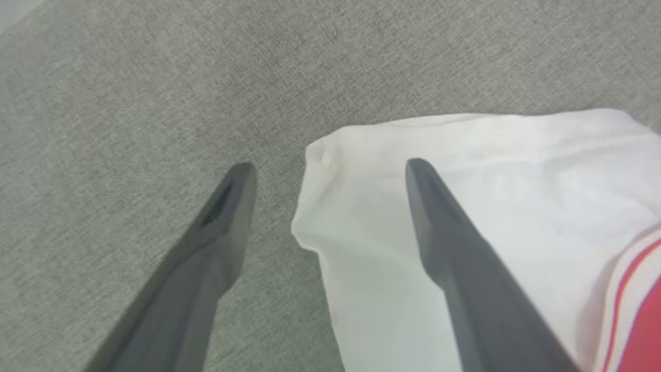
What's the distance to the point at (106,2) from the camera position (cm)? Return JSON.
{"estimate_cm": 15.8}
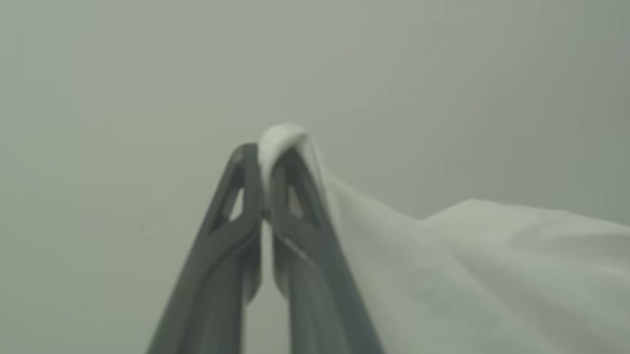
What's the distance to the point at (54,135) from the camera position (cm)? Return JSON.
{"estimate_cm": 40.4}
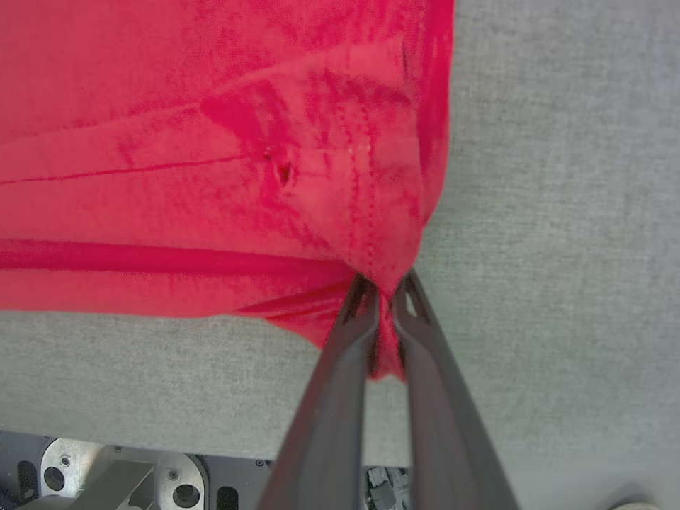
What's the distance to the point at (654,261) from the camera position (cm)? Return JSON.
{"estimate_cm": 10.9}
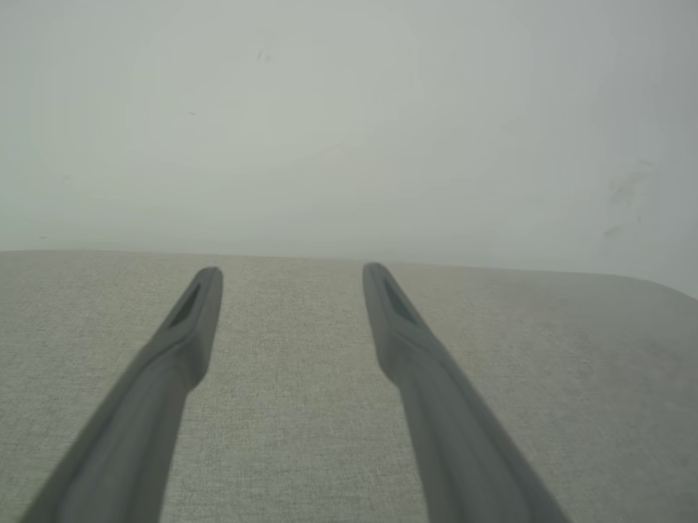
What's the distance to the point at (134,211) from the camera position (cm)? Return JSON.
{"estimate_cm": 58.3}
